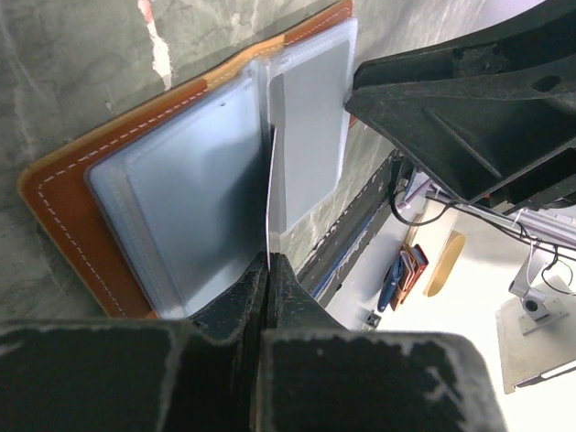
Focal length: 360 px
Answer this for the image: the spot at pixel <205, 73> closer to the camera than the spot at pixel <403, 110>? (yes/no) yes
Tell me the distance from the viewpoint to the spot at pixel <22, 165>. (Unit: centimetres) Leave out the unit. 7.9
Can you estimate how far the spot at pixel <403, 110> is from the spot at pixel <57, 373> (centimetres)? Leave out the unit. 17.0
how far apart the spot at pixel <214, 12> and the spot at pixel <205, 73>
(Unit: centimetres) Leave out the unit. 1.8
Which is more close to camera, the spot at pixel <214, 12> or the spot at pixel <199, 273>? spot at pixel <214, 12>
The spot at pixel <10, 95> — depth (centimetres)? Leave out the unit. 7.3
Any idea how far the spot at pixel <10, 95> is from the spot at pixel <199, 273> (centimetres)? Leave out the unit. 8.5
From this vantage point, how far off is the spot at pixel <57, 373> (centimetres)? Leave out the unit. 3.2
